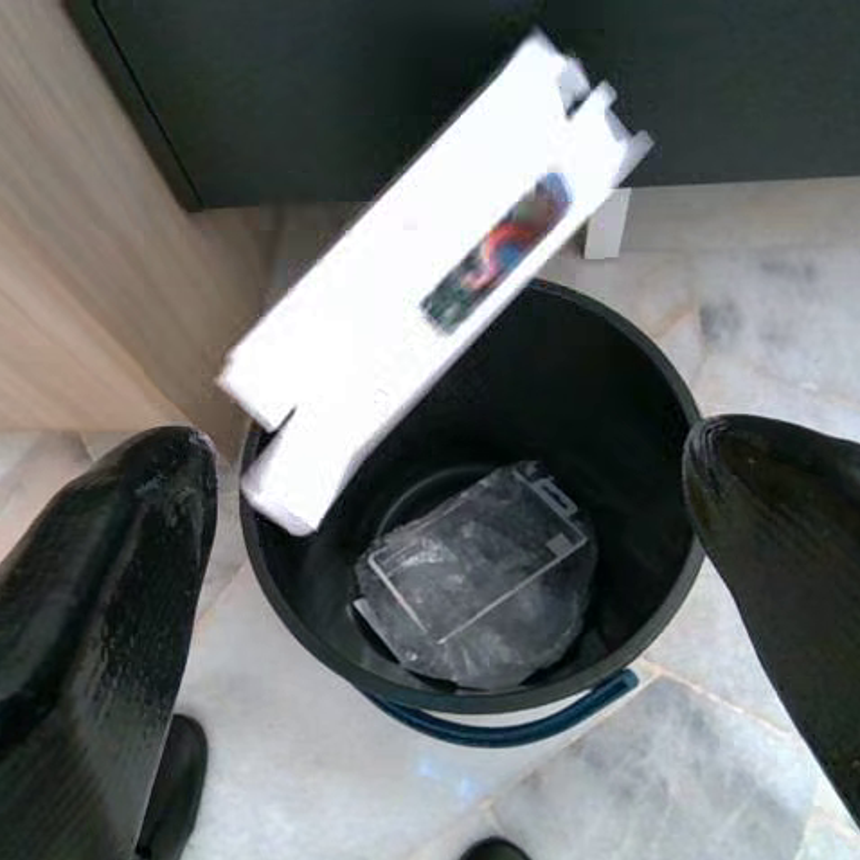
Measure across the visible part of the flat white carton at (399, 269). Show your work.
Real span ≈ 9.8 cm
Edge pixels: (351, 226), (475, 336)
Span in pixels = √((475 - 351)² + (336 - 226)²) = 166 px
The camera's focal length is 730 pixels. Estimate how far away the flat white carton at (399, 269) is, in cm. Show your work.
Distance from the camera = focal length · real span / span in pixels = 730 · 9.8 / 166 = 43.1 cm
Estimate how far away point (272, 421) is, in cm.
42.2
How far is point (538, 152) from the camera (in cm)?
42.6
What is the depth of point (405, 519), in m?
0.695
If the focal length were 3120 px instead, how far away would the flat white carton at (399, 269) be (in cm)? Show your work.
Distance from the camera = focal length · real span / span in pixels = 3120 · 9.8 / 166 = 184.2 cm
